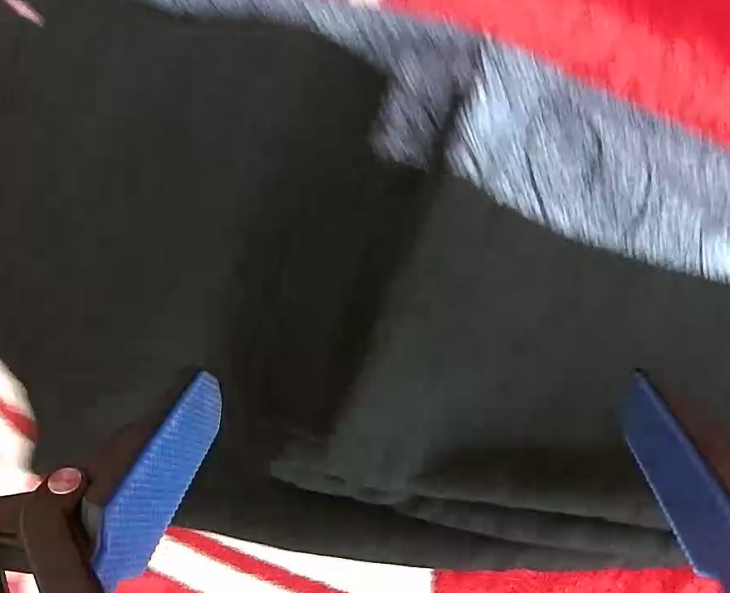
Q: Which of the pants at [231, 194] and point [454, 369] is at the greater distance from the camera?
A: The pants at [231, 194] is deeper.
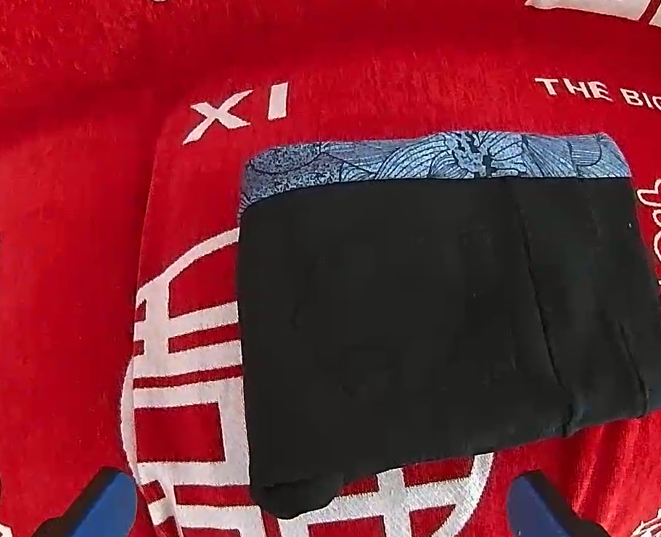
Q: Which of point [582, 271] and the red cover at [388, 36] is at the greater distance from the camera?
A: The red cover at [388, 36] is deeper.
